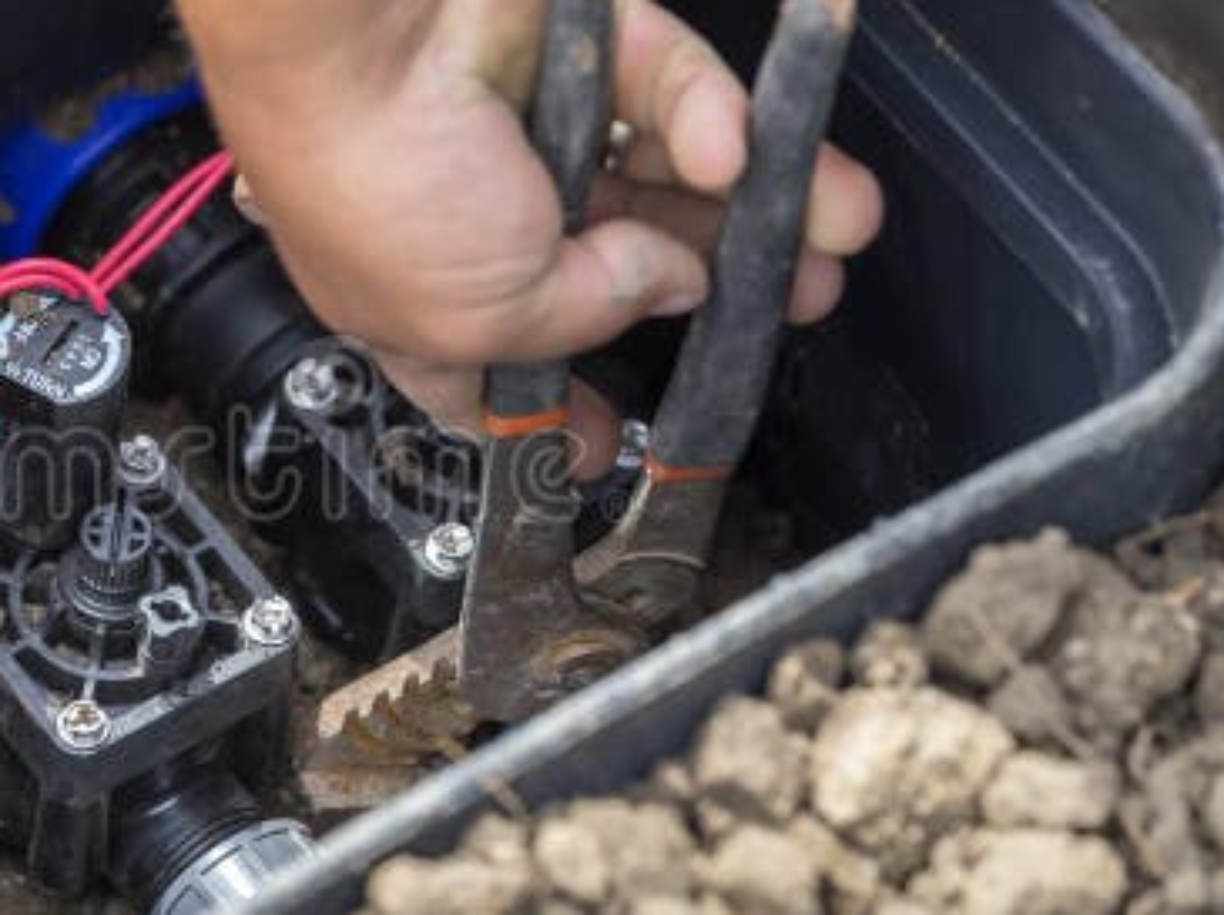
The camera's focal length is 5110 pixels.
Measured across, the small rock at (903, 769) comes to 4.0 cm.
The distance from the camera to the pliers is 109.6 cm.
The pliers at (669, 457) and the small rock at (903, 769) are 13.0 cm apart.
